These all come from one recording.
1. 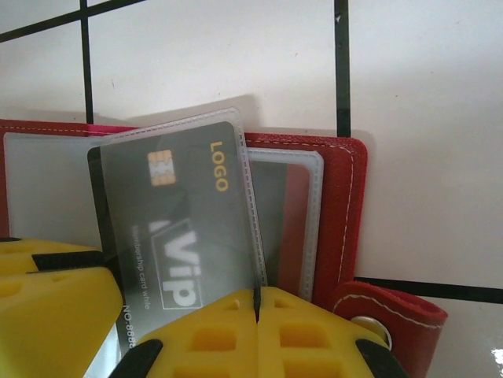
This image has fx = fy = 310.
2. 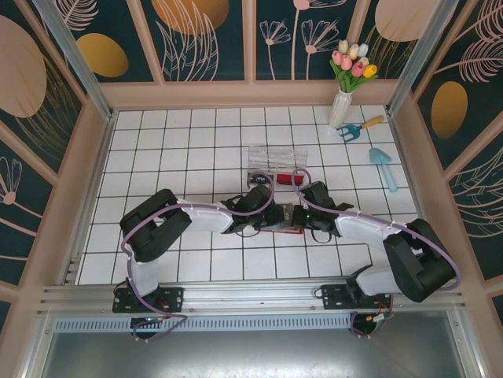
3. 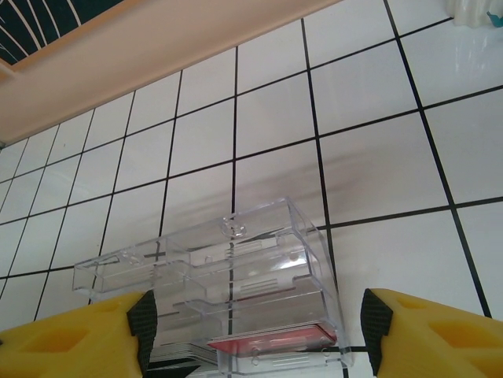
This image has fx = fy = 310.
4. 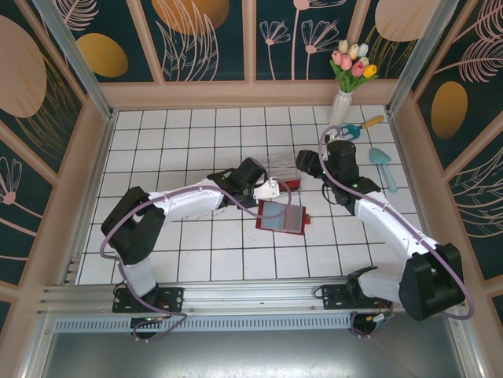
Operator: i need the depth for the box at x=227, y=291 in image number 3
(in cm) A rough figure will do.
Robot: 30 cm
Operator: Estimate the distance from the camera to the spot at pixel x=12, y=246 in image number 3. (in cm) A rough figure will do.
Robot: 50 cm
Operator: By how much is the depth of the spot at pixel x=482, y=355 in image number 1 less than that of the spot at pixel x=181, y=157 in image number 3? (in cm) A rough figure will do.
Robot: 33 cm
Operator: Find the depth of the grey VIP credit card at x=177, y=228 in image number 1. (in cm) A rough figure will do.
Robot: 10 cm
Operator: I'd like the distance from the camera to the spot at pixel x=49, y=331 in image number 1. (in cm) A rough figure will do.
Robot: 7 cm
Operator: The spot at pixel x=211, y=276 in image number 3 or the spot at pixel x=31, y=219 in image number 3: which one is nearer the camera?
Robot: the spot at pixel x=211, y=276 in image number 3
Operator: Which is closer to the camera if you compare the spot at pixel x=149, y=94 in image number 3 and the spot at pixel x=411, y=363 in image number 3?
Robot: the spot at pixel x=411, y=363 in image number 3
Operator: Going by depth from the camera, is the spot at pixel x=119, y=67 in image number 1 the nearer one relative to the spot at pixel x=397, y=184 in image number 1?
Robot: no
